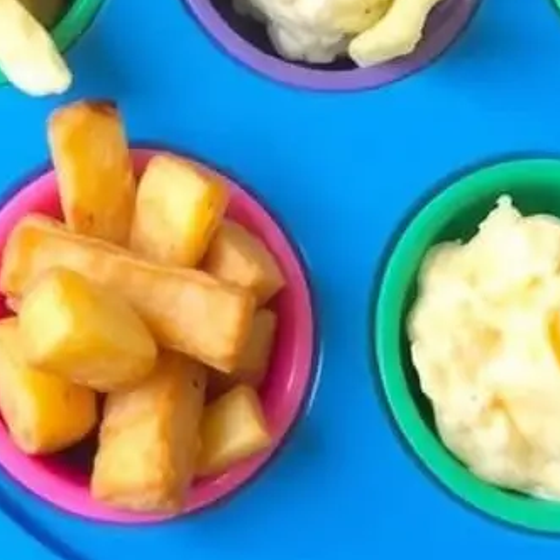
I'd like the distance from the camera to the pink silicone cup at <78, 461>. Answer in mm.
Answer: 578 mm.
Can you estimate how far the roasted potato cube at <141, 285> is from the pink silicone cup at <78, 461> (mm)?
Answer: 47 mm.
Please give distance of the spot at pixel <274, 214> from the spot at pixel <499, 342>. Answer in mm.
Answer: 54 mm.
camera to the roasted potato cube at <141, 285> distance pls
Answer in mm.
Answer: 552 mm.
depth of the spot at pixel <351, 545>
Answer in mm.
Answer: 572 mm.
If you stretched a string from the spot at pixel <2, 374> straight to the spot at pixel <351, 545>, how long would it be (mm)?
Answer: 74 mm.
How far does the spot at pixel <274, 214> lie from the point of view of this shot (mm)?
Answer: 592 mm.
